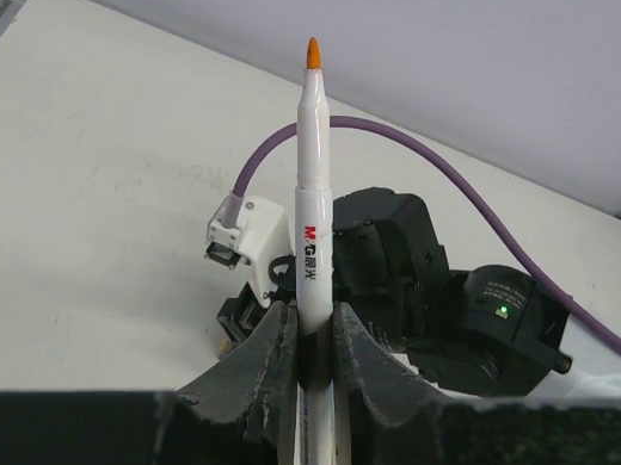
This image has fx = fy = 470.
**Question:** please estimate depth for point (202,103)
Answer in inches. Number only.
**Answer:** 24.7

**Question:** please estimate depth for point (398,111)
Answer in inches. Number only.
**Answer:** 31.3

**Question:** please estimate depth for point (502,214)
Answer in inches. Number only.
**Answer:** 30.7

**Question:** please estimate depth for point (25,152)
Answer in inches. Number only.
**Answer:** 19.0

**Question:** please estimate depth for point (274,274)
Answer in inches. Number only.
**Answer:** 13.8

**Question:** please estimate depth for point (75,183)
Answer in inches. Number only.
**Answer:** 19.2

